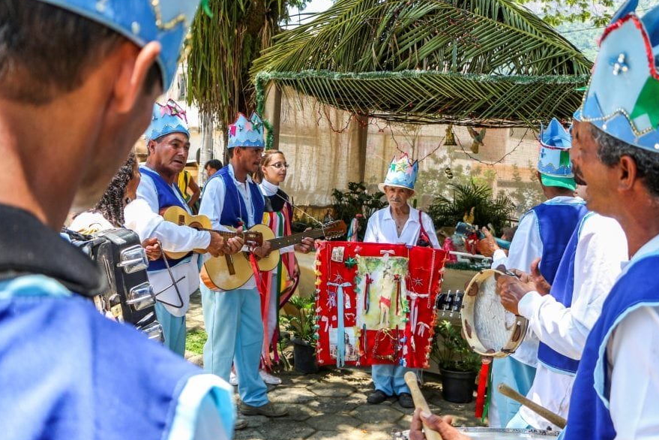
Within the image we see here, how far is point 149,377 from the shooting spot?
1.89ft

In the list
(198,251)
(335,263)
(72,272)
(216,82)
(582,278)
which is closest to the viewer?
(72,272)

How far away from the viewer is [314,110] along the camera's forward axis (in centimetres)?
941

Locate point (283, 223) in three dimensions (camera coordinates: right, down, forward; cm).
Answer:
(-46, 3, 607)

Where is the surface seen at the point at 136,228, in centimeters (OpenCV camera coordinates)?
(-128, 6, 408)

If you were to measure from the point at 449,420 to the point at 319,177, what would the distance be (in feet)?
27.3

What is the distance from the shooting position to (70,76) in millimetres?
634

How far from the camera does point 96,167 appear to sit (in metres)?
0.71

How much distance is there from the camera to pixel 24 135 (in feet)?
2.06

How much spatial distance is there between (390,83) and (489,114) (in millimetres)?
1071

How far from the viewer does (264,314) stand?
584 cm

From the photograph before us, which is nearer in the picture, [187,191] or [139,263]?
[139,263]

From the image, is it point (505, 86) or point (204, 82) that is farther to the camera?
point (204, 82)

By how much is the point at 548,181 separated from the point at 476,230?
3.78 meters

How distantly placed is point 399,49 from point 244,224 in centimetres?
257

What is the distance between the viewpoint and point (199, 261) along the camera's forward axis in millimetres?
4999

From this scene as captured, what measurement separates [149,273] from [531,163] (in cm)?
838

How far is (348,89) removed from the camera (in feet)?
22.3

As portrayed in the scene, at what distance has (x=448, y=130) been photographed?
8923mm

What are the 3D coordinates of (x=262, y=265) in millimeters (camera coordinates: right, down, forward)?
(-597, 407, 5481)

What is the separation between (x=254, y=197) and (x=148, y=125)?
4721mm

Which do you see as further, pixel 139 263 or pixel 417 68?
pixel 417 68

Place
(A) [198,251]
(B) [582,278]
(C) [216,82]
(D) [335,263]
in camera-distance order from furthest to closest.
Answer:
(C) [216,82] → (D) [335,263] → (A) [198,251] → (B) [582,278]
